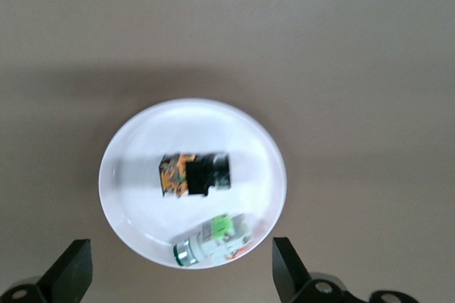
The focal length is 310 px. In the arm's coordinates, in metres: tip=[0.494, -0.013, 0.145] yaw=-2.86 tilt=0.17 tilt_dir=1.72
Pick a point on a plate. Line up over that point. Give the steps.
Plate: pixel (140, 194)
Where the gripper would land: (191, 155)
Offset right in the image: about -0.054 m
Offset up in the image: about -0.048 m
Image right, in the arm's axes = (cos(yaw), sin(yaw)) = (cos(-2.86), sin(-2.86)) = (-0.961, -0.278)
Image up, in the arm's axes = (-sin(yaw), cos(yaw)) = (0.278, -0.961)
Move = offset right * image right + offset up * image up = -0.054 * (-0.961, -0.278) + (-0.048) * (0.278, -0.961) = (0.039, 0.061) m
Goal = tip + move = (0.494, -0.013) + (0.039, 0.061) = (0.533, 0.048) m
Length of the move = sqrt(0.039^2 + 0.061^2) = 0.072 m
Lined up before moving (within 0.02 m)? 0.072 >= 0.02, so no
